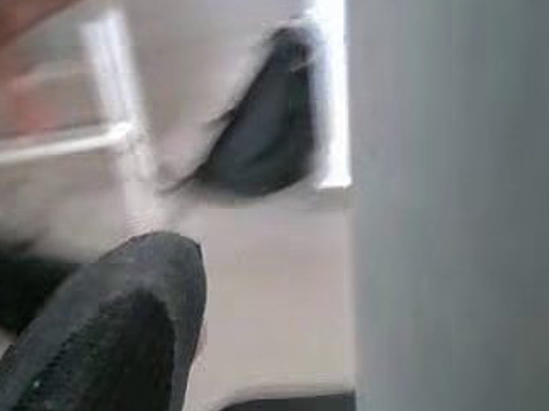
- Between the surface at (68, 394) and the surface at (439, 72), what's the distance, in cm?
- They're about 4.5 cm apart.
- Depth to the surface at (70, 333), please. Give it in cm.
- Approximately 7.4 cm.
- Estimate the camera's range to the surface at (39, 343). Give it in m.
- The depth is 0.074 m.
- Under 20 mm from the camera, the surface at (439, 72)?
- No
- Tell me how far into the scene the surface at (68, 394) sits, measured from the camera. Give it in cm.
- The surface at (68, 394) sits about 6.7 cm away.
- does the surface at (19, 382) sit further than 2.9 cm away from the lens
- Yes
